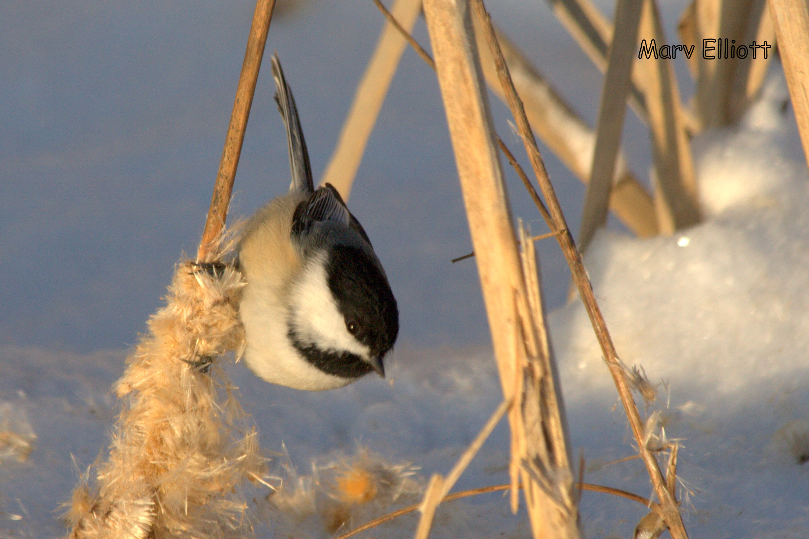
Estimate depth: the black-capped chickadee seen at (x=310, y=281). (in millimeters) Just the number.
370
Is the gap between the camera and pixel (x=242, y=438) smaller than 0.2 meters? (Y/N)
N
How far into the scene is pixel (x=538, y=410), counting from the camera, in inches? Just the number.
10.3
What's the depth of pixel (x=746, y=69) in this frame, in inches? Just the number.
19.6
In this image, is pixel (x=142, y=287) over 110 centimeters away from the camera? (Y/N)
N
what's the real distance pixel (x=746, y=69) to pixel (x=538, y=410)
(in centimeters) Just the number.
29.3
